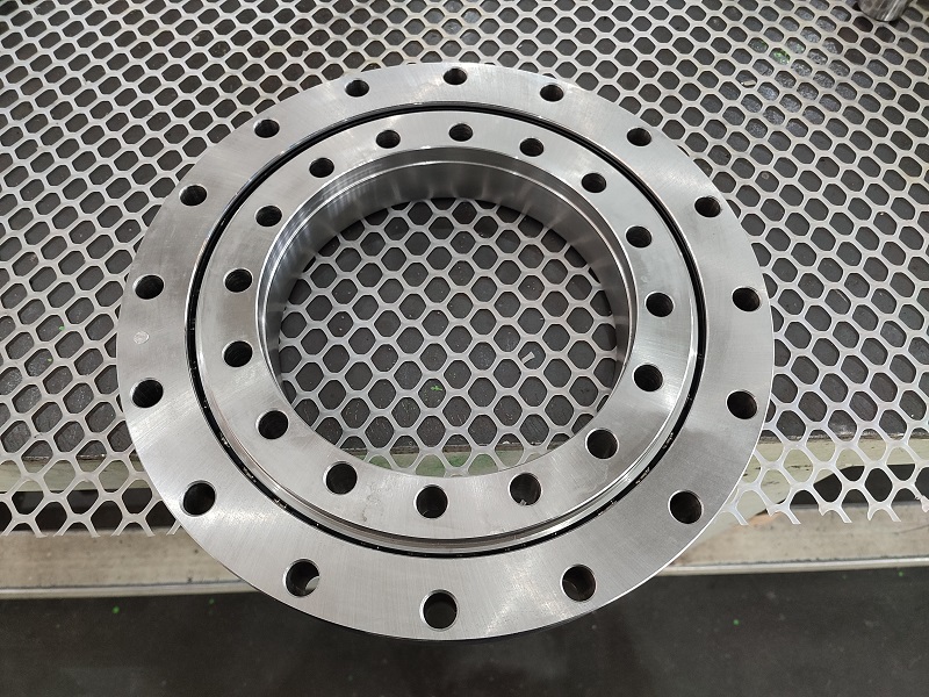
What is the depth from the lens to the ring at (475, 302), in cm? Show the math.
Edge pixels: (193, 328), (698, 328)
True span across the view ≈ 27.4 cm
Span in pixels = 698 - 193 = 505 px
Focal length ≈ 670 px
Depth = focal length · true span / span in pixels = 670 · 27.4 / 505 = 36.4 cm
